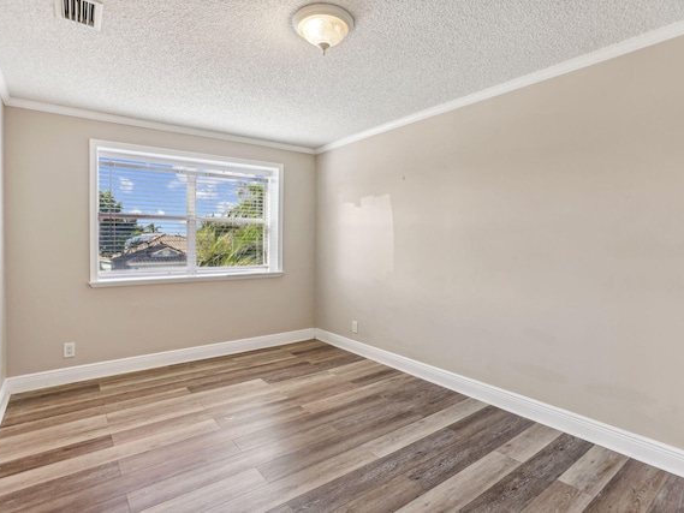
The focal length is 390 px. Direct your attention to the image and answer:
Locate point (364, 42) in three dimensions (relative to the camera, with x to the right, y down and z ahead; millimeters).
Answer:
(133, -1240, 2253)

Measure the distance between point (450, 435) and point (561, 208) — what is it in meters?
1.66

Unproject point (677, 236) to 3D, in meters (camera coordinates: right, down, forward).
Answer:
(1.82, -0.11, 2.08)

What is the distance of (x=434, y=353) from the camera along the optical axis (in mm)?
3441

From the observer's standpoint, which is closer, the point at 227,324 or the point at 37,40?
the point at 37,40

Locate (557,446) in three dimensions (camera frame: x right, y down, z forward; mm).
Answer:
(1327, 1171, 2375)

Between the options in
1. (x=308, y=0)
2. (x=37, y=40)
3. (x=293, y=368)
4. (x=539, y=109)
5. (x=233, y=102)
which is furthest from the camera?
(x=293, y=368)

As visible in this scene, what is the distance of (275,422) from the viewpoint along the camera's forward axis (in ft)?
8.89

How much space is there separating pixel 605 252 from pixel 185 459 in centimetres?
278

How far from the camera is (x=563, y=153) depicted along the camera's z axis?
8.32ft

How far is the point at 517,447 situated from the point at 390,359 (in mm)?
1632

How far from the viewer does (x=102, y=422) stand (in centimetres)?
270

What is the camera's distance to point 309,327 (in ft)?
16.1

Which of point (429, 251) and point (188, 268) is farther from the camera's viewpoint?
point (188, 268)

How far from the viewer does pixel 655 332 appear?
216cm

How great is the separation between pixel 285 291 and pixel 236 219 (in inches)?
40.3

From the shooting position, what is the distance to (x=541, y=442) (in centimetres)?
242

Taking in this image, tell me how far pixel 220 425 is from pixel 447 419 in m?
1.58

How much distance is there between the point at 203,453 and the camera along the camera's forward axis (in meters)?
2.32

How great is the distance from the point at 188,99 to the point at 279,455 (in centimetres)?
272

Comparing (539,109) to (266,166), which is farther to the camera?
(266,166)

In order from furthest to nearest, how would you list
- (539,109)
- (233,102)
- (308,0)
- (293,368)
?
1. (293,368)
2. (233,102)
3. (539,109)
4. (308,0)

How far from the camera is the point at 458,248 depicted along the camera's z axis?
3225 mm
